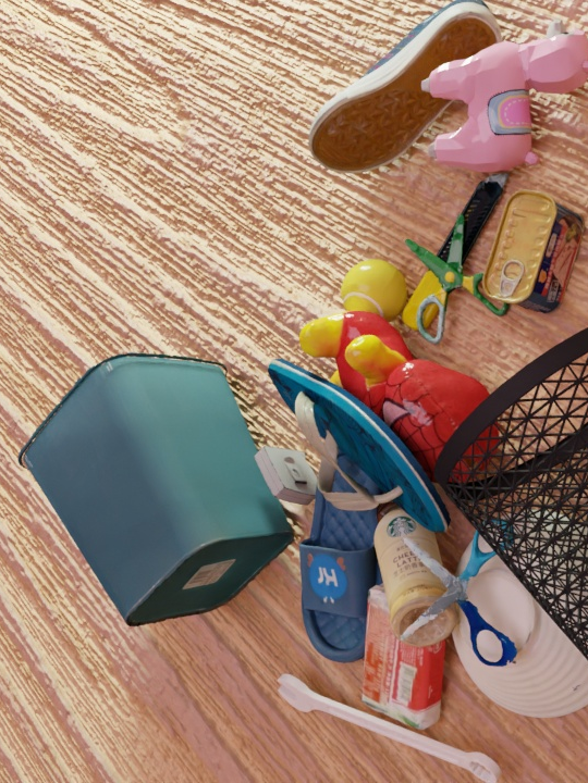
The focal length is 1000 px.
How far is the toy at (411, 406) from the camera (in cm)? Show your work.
Edge pixels: (325, 316), (483, 470)
Physical span across the view ≈ 20.2 cm
Apparent span = √((483 − 325)² + (470 − 316)²) = 221 px
Distance from the camera = focal length × physical span ÷ apparent span = 1000 × 20.2 ÷ 221 = 91.4 cm
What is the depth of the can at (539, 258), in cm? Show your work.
Edge pixels: (546, 193), (511, 304)
Physical span across the view ≈ 10.3 cm
Apparent span = √((546 − 511)² + (304 − 193)²) = 116 px
Distance from the camera = focal length × physical span ÷ apparent span = 1000 × 10.3 ÷ 116 = 88.8 cm
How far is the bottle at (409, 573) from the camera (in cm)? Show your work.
Edge pixels: (393, 508), (431, 644)
Physical span across the view ≈ 12.6 cm
Apparent span = √((431 − 393)² + (644 − 508)²) = 141 px
Distance from the camera = focal length × physical span ÷ apparent span = 1000 × 12.6 ÷ 141 = 89.4 cm
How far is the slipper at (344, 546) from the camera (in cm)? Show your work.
Edge pixels: (341, 454), (341, 662)
Physical span across the view ≈ 20.3 cm
Apparent span = 662 − 454 = 208 px
Distance from the camera = focal length × physical span ÷ apparent span = 1000 × 20.3 ÷ 208 = 97.6 cm
